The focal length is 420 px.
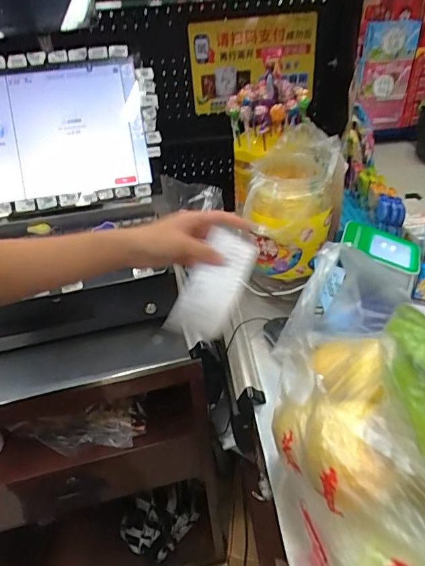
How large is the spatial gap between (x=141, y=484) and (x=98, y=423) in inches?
8.98

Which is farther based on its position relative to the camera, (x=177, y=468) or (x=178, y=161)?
(x=178, y=161)

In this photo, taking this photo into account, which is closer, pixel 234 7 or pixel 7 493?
pixel 7 493

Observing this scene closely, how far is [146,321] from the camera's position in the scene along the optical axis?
754mm

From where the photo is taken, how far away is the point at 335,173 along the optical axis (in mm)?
711

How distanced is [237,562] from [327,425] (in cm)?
85.4

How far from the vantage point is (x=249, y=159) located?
82.1cm

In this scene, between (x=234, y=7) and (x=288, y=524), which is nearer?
(x=288, y=524)

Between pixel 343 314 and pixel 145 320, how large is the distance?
380mm

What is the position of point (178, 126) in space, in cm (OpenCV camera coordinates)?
(-9.5, -43.8, 117.7)

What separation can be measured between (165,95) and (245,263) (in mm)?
788

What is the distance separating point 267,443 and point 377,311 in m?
0.240

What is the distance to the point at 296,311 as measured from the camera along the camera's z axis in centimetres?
43.6

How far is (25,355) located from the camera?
0.713 meters

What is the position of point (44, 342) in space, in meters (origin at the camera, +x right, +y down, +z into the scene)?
(-0.292, 0.103, 0.732)

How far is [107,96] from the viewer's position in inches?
31.62

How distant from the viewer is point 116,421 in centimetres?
78.8

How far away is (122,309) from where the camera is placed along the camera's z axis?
2.499 feet

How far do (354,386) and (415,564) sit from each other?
143 millimetres

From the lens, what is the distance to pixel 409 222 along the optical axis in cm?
93.1

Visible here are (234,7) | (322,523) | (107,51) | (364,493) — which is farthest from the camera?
(234,7)

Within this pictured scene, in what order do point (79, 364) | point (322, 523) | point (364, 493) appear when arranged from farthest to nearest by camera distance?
point (79, 364), point (322, 523), point (364, 493)

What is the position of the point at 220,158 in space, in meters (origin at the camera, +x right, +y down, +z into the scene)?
(0.023, -0.339, 1.156)
